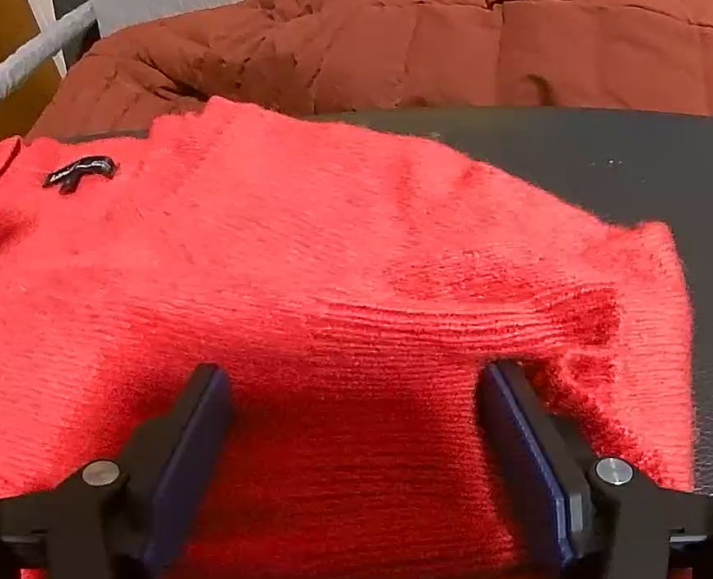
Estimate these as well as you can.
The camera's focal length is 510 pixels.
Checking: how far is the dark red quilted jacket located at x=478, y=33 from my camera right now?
approximately 31.7 cm

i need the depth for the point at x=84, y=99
approximately 47.0 cm

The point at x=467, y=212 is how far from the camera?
approximately 16.4 cm

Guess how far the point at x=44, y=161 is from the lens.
approximately 25.8 cm

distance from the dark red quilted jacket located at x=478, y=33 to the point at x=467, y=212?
approximately 22.3 cm

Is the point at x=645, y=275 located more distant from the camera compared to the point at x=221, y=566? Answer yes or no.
yes

